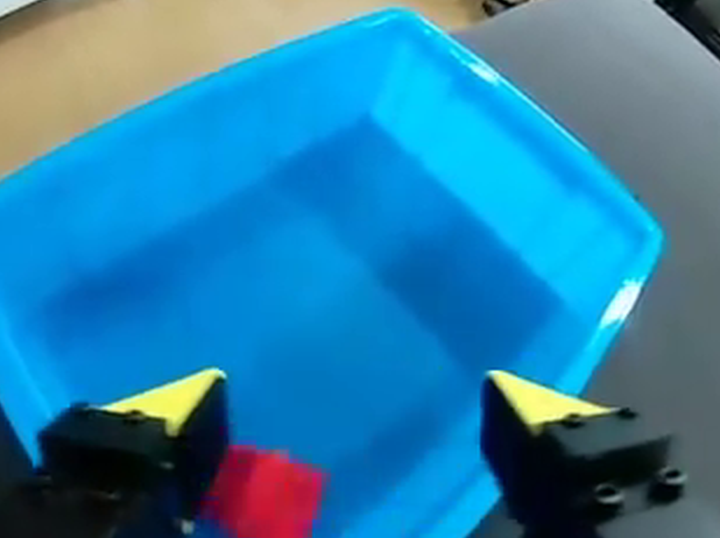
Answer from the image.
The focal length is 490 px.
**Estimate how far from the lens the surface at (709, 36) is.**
1099 mm

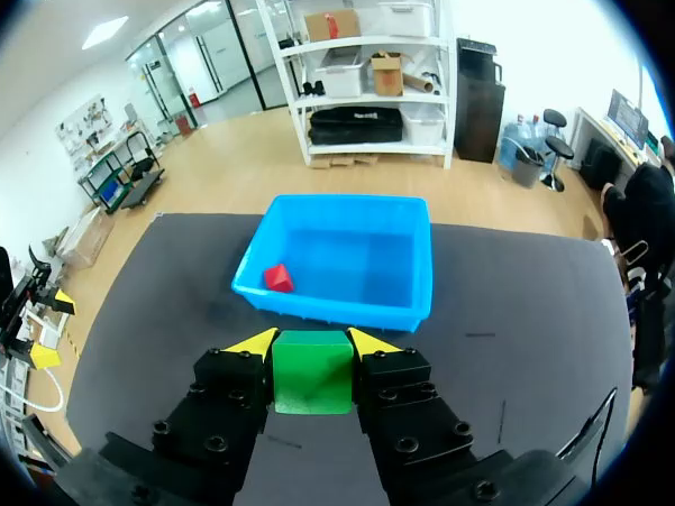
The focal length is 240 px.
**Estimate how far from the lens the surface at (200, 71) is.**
2463 mm

